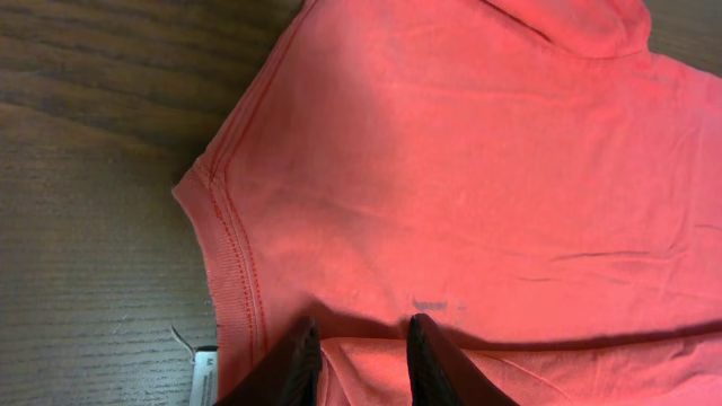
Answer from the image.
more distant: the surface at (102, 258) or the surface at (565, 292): The surface at (565, 292)
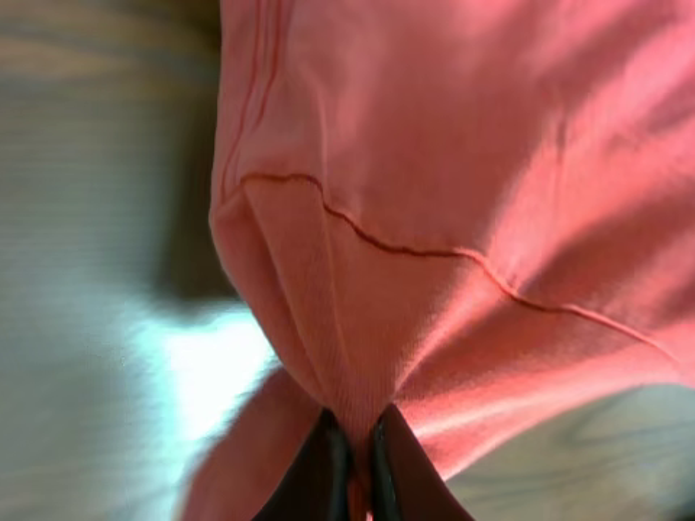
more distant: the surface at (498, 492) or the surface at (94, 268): The surface at (498, 492)
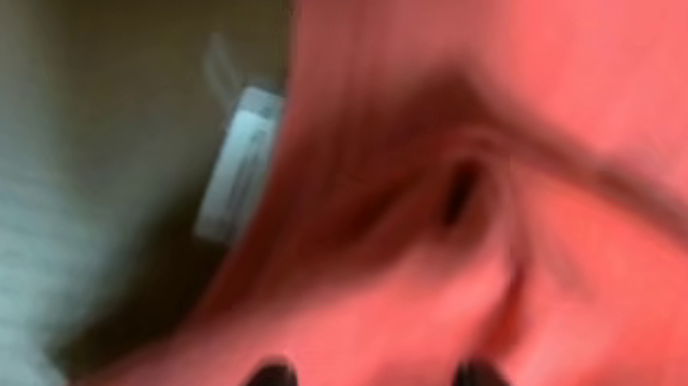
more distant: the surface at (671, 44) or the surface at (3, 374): The surface at (671, 44)
